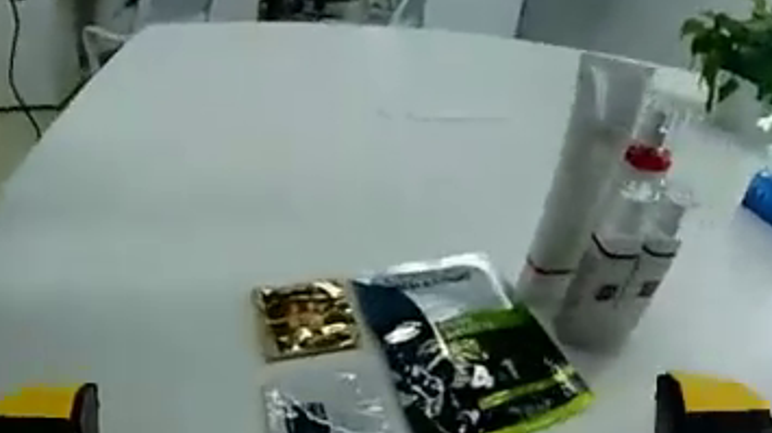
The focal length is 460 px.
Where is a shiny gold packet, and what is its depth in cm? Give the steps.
Pixel: (309, 316)
Opposite edges: (263, 324), (354, 310)
Size in pixels = √((354 - 263)² + (324 - 310)²) = 92 px
Actual size ≈ 6.1 cm
Distance = focal length · actual size / size in pixels = 460 · 6.1 / 92 = 30.5 cm
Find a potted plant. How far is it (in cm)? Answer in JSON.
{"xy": [753, 48], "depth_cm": 74.3}
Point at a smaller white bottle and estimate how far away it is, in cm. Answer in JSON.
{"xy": [590, 320], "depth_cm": 27.3}
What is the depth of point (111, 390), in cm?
21.4
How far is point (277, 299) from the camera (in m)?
0.302
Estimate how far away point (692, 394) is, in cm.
7.9
